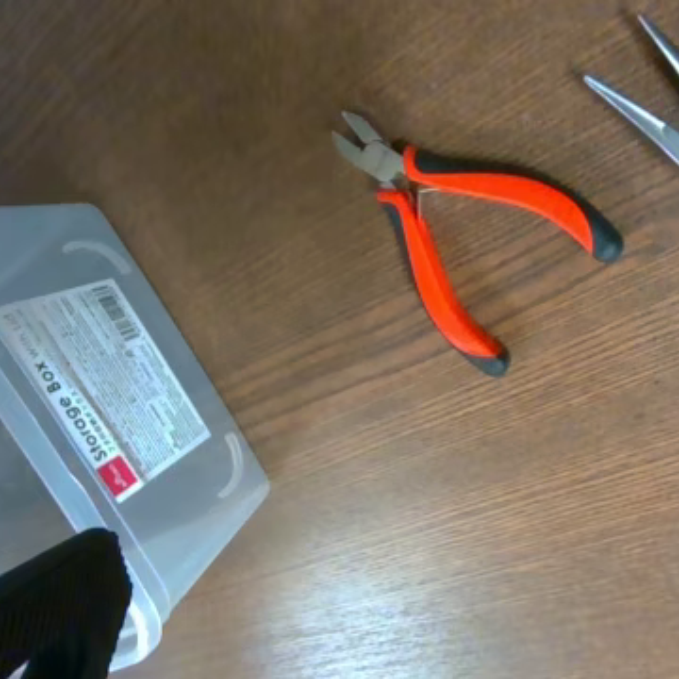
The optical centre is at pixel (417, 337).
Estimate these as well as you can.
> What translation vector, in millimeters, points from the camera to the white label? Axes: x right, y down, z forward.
(-135, -3, 239)
